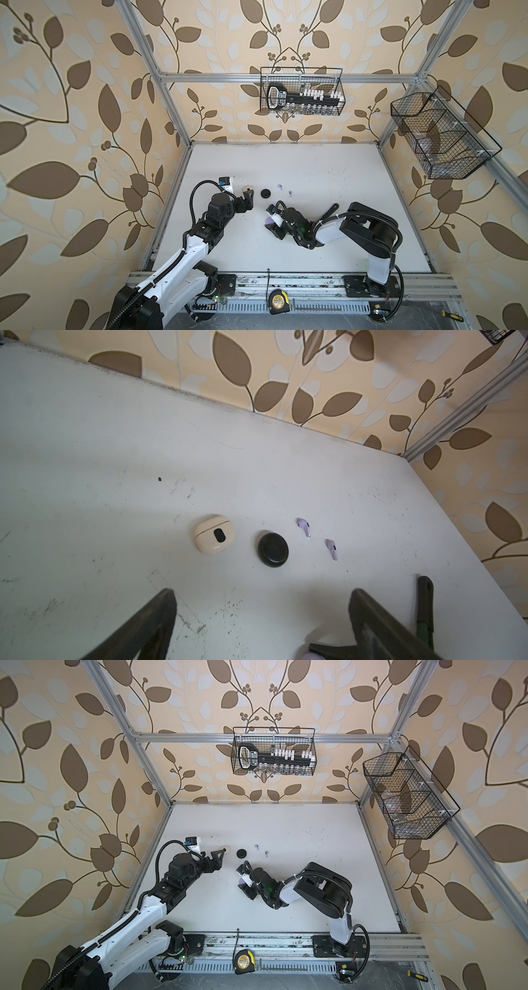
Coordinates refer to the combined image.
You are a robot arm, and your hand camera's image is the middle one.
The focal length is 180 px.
Are the gripper fingertips closer than 30 centimeters to the closed black case seen at (273, 549)? Format: JSON
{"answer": true}
Along the gripper's pointing direction, would the cream case seen at (214, 534) lie beyond a 30 centimeters advance? Format: JSON
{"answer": false}
Along the approach direction, how far must the gripper still advance to reach the lilac earbud seen at (304, 527) in centimetres? Format: JSON
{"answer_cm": 21.7}
Is the lilac earbud seen at (304, 527) to the gripper's left or to its right? Format: JSON
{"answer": "right"}
